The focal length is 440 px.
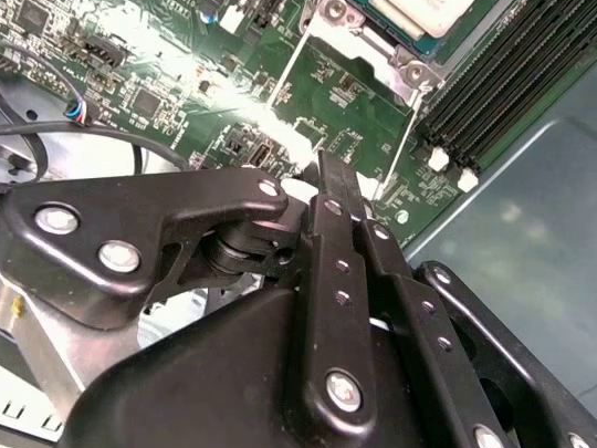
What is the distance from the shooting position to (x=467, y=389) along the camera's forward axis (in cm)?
7.6

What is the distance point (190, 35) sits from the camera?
193 millimetres

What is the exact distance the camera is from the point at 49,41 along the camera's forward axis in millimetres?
193

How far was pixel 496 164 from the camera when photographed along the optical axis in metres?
0.23

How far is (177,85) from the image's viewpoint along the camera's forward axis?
0.21m

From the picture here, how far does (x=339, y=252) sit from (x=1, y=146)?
0.23 metres

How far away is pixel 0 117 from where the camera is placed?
0.20 metres

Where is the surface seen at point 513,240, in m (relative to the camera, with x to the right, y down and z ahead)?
(0.096, 0.007, 0.197)

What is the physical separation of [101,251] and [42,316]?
1.3 centimetres

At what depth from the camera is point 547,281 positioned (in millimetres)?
172

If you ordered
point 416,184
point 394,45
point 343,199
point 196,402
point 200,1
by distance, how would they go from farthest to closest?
point 416,184 → point 394,45 → point 200,1 → point 343,199 → point 196,402

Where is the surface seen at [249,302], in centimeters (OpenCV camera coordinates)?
(-0.9, 1.5, 8.2)

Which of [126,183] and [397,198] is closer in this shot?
[126,183]

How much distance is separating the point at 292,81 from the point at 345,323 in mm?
154

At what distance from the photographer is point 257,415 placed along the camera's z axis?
0.06 m

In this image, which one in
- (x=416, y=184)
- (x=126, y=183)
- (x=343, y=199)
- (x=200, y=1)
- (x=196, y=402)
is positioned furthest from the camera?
(x=416, y=184)

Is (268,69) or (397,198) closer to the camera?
(268,69)

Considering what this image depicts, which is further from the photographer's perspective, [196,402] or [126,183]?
[126,183]

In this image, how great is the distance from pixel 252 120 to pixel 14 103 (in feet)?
0.41

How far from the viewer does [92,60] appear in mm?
198

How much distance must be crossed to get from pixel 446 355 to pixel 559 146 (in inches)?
6.31

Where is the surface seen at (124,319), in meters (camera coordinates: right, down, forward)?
(-0.028, 0.015, 0.071)

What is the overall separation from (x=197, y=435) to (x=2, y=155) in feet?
0.82
